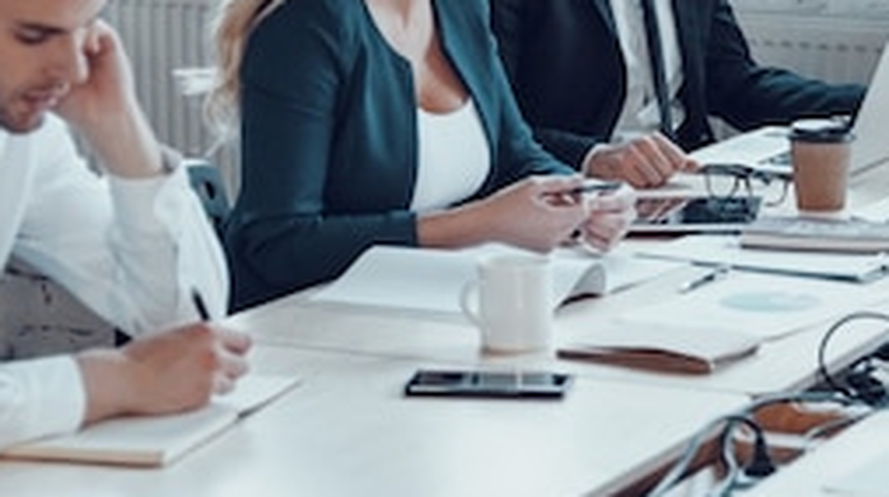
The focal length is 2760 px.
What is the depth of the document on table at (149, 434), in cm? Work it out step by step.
Edges: (23, 460), (293, 378)
Physical size across the view ~ 25.0 cm
Size in pixels = sqrt((293 - 23)**2 + (460 - 378)**2) = 282 px
Distance from the camera = focal length * physical size / size in pixels = 2760 * 25.0 / 282 = 244.7 cm
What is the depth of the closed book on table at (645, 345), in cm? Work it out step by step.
Edges: (570, 340), (748, 356)
Physical size across the view ~ 18.3 cm
Size in pixels = sqrt((748 - 570)**2 + (356 - 340)**2) = 179 px
Distance from the camera = focal length * physical size / size in pixels = 2760 * 18.3 / 179 = 282.2 cm
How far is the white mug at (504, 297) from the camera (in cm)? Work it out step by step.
Edges: (509, 249), (509, 357)
Physical size across the view ~ 11.1 cm
Size in pixels = 357 - 249 = 108 px
Distance from the camera = focal length * physical size / size in pixels = 2760 * 11.1 / 108 = 283.7 cm
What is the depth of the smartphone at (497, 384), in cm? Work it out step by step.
Edges: (404, 384), (570, 383)
Physical size across the view ~ 16.0 cm
Size in pixels = sqrt((570 - 404)**2 + (384 - 383)**2) = 166 px
Distance from the camera = focal length * physical size / size in pixels = 2760 * 16.0 / 166 = 266.0 cm
